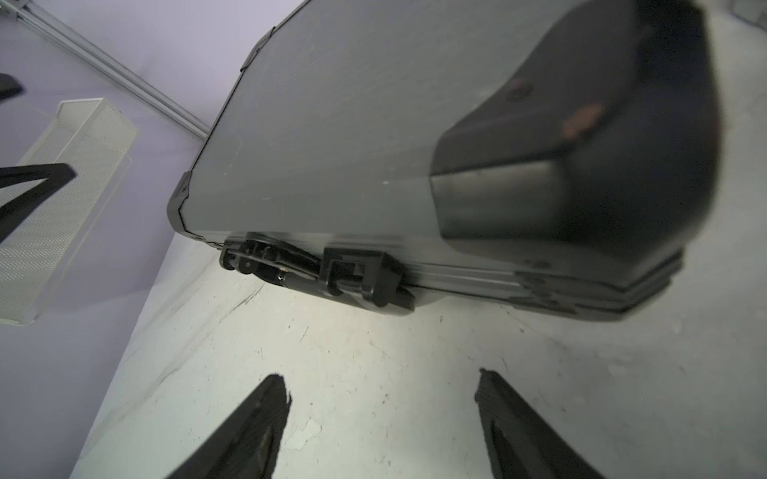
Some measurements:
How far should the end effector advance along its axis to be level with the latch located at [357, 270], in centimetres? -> 3.5 cm
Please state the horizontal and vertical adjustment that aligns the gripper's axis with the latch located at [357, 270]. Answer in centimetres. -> Left: 1.0 cm, up: 2.3 cm
